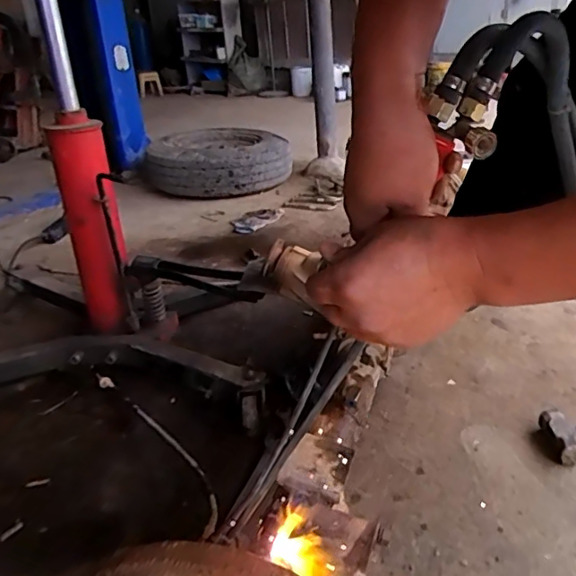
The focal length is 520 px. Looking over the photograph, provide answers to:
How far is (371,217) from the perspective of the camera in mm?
377

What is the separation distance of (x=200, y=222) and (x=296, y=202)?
39.8 centimetres

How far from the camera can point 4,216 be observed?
220.9cm

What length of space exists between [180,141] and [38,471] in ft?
5.95

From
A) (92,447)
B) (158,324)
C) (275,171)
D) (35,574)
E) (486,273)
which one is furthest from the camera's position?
(275,171)

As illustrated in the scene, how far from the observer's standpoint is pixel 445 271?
0.33 metres

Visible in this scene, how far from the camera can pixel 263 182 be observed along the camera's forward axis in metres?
2.32

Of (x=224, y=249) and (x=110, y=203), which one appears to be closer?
(x=110, y=203)

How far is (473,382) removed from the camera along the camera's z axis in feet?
3.51

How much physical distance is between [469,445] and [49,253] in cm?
150.8

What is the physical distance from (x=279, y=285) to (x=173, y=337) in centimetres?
32.0

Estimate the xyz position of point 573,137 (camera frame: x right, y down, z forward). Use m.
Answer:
(0.278, -0.146, 0.458)

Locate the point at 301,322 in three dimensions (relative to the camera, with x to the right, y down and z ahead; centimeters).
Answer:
(4.2, 8.0, 136.0)

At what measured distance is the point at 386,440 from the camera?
0.96m

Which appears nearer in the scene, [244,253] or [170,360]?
[170,360]

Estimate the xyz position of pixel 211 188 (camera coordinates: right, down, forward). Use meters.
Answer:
(-0.312, -0.432, 2.243)

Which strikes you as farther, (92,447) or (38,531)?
(92,447)

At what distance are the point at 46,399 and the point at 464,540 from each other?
2.793ft

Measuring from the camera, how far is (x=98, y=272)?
1228mm

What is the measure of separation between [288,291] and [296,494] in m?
0.60

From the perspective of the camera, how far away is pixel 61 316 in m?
1.45

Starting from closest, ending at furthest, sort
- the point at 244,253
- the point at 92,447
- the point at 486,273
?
the point at 486,273, the point at 92,447, the point at 244,253

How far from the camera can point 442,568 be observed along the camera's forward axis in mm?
741
